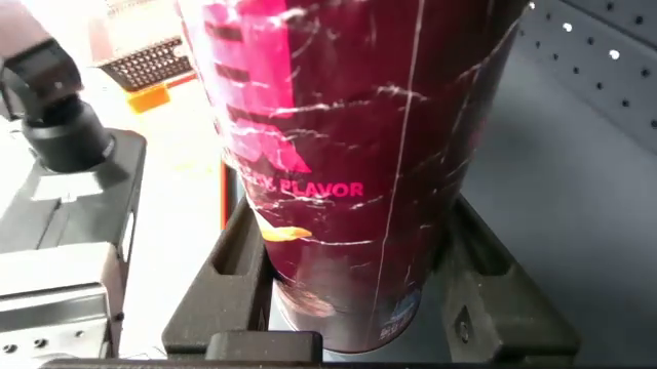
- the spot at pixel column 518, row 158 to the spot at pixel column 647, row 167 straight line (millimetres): 79
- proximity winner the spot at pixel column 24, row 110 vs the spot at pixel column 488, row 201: spot at pixel column 488, row 201
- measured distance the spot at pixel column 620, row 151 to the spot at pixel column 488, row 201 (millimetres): 108
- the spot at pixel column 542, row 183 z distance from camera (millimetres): 234
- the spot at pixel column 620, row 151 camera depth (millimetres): 241
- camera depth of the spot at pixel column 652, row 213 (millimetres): 209
